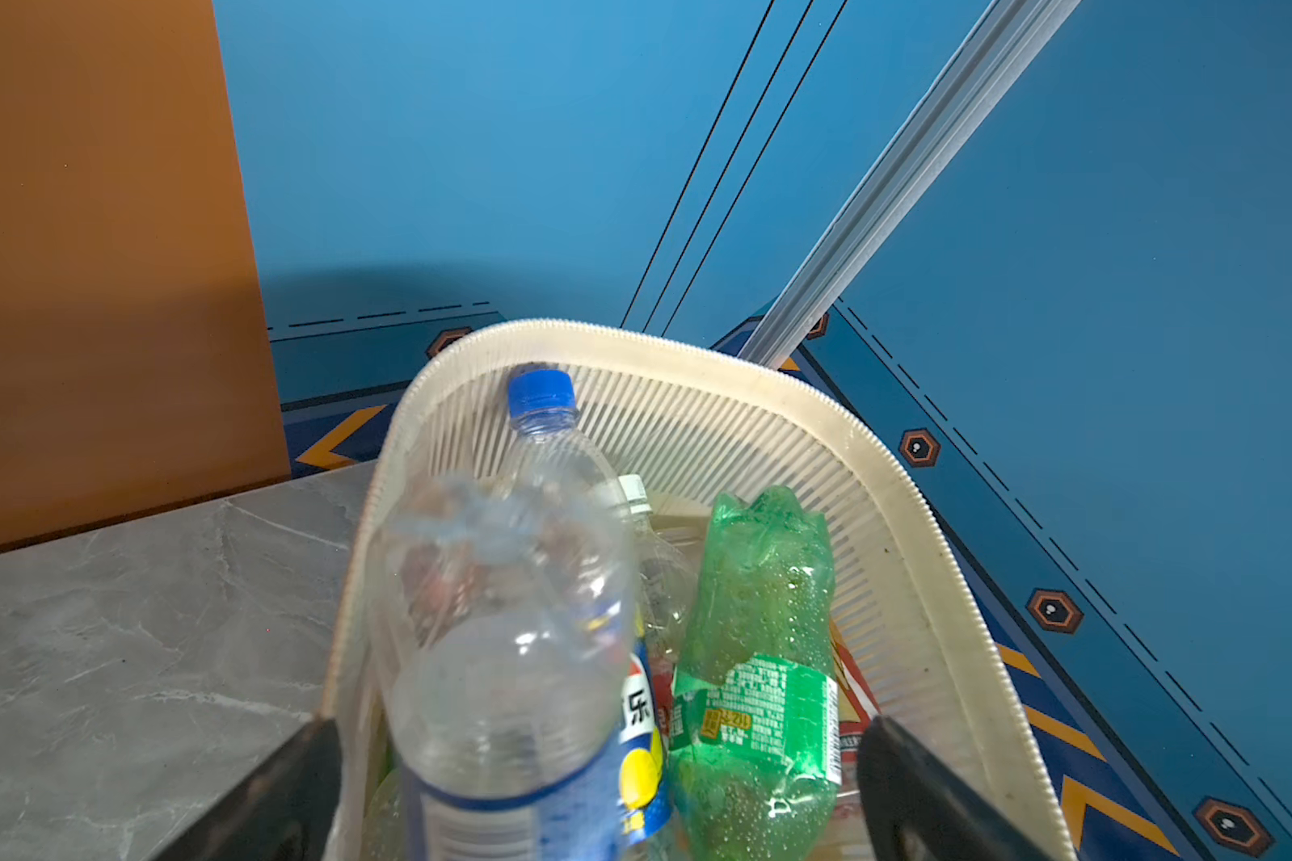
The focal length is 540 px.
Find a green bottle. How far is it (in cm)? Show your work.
Location: (752, 720)
Opposite edges: (671, 713), (836, 708)
Span in pixels = √((836 − 671)² + (713 − 708)²) = 165 px
Physical span ≈ 5.8 cm
Distance = focal length × physical span ÷ span in pixels = 540 × 5.8 ÷ 165 = 19.0 cm
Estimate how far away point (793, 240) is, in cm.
61.6
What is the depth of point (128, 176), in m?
0.260
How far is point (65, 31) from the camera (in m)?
0.213
